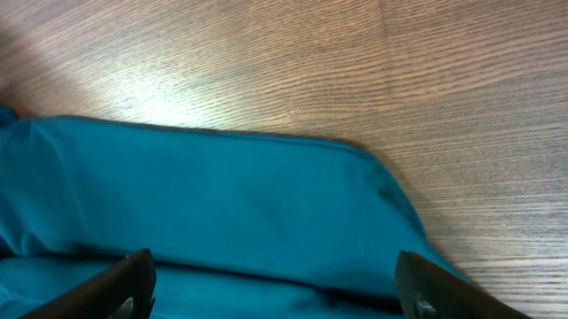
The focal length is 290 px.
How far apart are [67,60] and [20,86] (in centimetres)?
7.5

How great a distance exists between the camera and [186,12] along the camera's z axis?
23.0 centimetres

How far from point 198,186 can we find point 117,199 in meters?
0.097

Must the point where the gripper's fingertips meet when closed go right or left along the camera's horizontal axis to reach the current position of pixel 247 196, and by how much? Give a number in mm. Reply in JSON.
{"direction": "left", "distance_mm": 29}

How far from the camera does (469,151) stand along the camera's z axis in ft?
0.622

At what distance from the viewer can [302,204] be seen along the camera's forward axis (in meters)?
0.230

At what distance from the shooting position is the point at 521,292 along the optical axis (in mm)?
197

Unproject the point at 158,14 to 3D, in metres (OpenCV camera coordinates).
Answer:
(-0.102, -0.120, 0.238)

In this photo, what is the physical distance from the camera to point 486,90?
180 millimetres

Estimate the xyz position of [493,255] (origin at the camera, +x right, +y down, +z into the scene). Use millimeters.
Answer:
(147, 67, 198)

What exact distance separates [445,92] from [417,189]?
0.223ft

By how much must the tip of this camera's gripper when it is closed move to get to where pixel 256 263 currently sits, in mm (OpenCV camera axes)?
(-21, 58, 158)

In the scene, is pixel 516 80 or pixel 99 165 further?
pixel 99 165

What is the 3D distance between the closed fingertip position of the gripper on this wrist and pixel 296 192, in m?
0.135

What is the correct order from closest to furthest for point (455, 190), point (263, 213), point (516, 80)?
1. point (516, 80)
2. point (455, 190)
3. point (263, 213)

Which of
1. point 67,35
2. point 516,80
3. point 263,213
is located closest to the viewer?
point 516,80

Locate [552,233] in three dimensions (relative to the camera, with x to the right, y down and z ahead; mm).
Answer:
(175, 49, 185)

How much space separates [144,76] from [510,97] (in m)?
0.277

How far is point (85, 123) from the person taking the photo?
279 mm

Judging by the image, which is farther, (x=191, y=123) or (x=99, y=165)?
(x=99, y=165)

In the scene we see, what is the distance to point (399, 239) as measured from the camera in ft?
0.683

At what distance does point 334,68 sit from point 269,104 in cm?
5.5

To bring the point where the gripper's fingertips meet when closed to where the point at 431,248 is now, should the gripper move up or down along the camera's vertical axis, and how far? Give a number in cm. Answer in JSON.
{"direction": "down", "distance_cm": 2.9}

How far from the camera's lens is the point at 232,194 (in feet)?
0.810

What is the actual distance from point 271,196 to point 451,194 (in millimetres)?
132

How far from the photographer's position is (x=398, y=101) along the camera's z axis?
19.7 centimetres

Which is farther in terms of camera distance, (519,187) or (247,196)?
(247,196)
